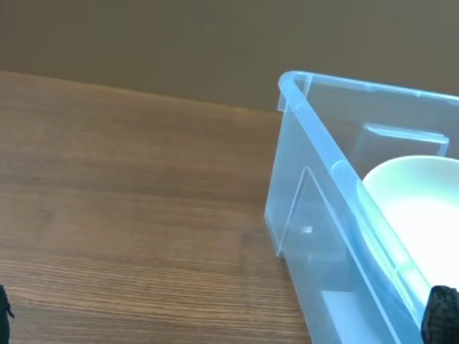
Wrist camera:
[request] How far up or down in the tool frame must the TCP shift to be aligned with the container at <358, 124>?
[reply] 7.9 cm down.
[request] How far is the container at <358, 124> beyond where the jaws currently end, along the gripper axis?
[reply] 30.1 cm forward.
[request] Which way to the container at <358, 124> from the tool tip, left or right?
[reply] right
